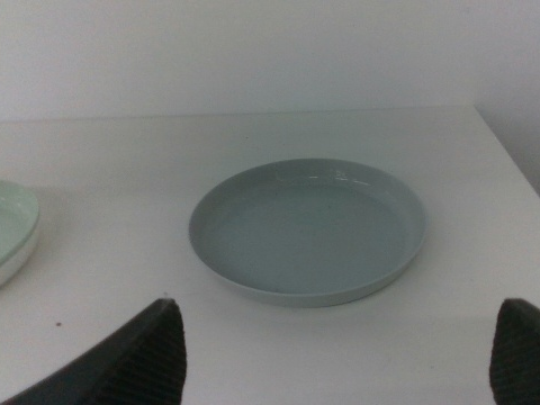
- How much approach distance remains between the fingertips and the grey bowl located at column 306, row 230 (centimeters)?
- The approach depth from the fingertips to the grey bowl is about 27.3 centimetres.
- Align with the grey bowl: left or right?
- The grey bowl lies to the gripper's left.
